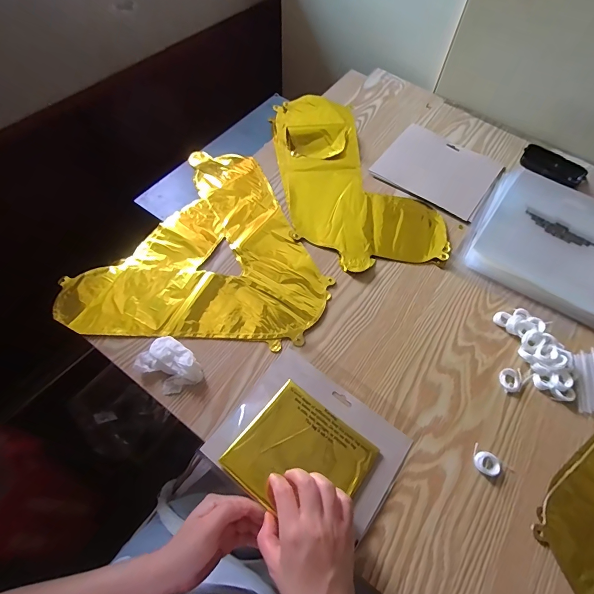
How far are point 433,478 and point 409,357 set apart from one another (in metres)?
0.148

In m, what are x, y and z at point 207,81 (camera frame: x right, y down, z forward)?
(-0.278, -0.674, 1.123)

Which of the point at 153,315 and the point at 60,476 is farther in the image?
the point at 60,476

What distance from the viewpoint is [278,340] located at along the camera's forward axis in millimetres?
497

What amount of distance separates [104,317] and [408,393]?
431mm

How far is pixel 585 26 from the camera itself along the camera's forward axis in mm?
585

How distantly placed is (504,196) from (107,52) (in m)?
0.962

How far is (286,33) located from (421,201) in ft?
2.381

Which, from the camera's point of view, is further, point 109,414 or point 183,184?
point 109,414

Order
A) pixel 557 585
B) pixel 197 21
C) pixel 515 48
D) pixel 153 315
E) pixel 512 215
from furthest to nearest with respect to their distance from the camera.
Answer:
pixel 197 21 > pixel 515 48 > pixel 512 215 > pixel 153 315 > pixel 557 585

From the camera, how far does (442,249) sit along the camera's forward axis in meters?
0.576

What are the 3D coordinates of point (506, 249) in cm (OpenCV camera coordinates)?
(32.9, -7.4, 56.6)

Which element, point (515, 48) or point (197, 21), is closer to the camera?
point (515, 48)

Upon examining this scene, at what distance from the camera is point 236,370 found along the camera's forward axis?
1.567 ft

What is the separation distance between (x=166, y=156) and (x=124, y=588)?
45.25 inches

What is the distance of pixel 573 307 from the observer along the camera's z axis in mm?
516

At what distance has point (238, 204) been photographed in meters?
0.611

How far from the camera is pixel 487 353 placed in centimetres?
50.1

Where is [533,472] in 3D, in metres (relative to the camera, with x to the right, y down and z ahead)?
(0.283, 0.210, 0.430)

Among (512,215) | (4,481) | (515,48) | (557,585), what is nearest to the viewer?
(557,585)

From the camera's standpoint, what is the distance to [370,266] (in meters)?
0.559

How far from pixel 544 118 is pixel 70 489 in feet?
4.043

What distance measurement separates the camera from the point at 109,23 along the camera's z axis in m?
0.835
